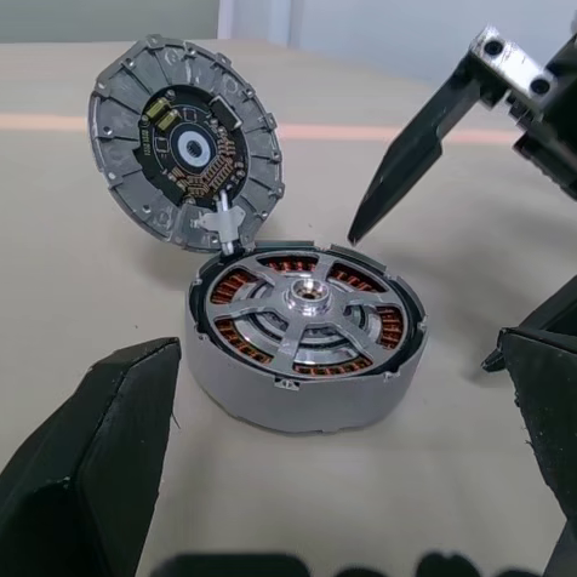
Query: Give your best guess for how wide the lid near (187,152) is. Report lengths in inches.
Result: Best guess: 3.4 inches.
